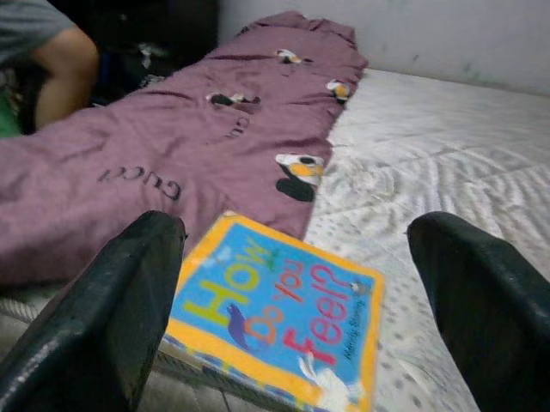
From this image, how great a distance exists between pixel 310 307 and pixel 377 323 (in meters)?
0.063

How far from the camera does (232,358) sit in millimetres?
263

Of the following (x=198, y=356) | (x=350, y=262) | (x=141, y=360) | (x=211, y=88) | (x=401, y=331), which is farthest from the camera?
(x=211, y=88)

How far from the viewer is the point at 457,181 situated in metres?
0.603

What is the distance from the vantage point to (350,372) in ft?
0.894

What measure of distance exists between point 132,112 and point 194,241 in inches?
16.27

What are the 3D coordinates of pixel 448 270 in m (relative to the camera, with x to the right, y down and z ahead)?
(0.041, 0.017, 0.083)

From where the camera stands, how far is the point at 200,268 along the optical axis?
32.7 cm

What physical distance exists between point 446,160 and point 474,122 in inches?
12.22

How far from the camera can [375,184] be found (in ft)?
1.879

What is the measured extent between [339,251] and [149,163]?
24.2 centimetres

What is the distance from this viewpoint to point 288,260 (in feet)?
1.188

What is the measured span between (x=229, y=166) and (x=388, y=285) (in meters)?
0.277

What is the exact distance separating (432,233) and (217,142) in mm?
525

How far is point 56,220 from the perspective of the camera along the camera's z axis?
31.0 cm

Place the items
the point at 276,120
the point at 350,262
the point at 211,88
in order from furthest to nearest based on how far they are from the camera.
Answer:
the point at 211,88, the point at 276,120, the point at 350,262

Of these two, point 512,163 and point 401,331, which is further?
point 512,163

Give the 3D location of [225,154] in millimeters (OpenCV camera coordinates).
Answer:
(-76, -72, 549)

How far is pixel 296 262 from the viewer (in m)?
0.362

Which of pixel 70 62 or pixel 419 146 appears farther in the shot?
pixel 70 62

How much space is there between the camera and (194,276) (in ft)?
1.039

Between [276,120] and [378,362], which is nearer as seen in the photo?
[378,362]

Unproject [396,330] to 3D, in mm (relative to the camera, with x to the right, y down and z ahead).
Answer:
(113, 120, 324)
